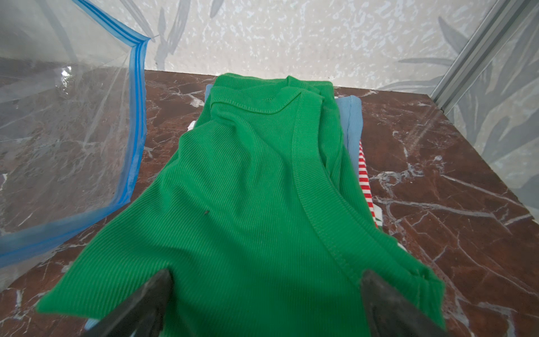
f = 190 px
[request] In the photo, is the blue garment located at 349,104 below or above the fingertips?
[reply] above
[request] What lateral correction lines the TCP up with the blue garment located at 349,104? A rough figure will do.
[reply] right by 4 inches
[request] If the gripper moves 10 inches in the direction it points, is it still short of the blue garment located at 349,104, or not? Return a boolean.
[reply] false
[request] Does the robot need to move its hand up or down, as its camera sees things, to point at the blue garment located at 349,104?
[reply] up
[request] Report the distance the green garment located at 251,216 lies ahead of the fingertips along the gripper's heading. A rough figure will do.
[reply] approx. 2 inches
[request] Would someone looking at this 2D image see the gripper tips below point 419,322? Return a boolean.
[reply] false
